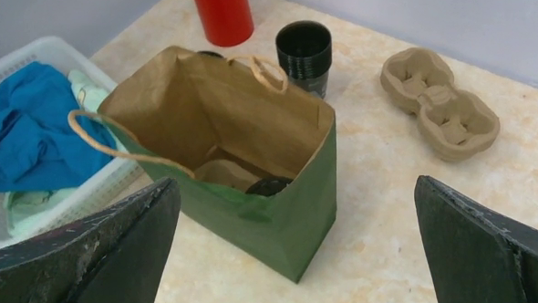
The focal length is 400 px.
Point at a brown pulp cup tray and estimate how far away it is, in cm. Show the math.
Pixel: (459, 124)
Opposite edges: (391, 57), (481, 150)
Apparent size = √((481 - 391)² + (150 - 57)²) = 129 px
Actual size ≈ 21.8 cm
Distance from the camera = focal length × actual size / apparent size = 400 × 21.8 / 129 = 67.6 cm
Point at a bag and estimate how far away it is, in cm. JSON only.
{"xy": [220, 129], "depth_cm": 56.4}
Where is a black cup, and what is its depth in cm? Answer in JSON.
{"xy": [303, 39], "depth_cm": 66.3}
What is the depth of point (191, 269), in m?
0.563
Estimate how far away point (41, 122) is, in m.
0.625
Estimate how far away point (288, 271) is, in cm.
50.3
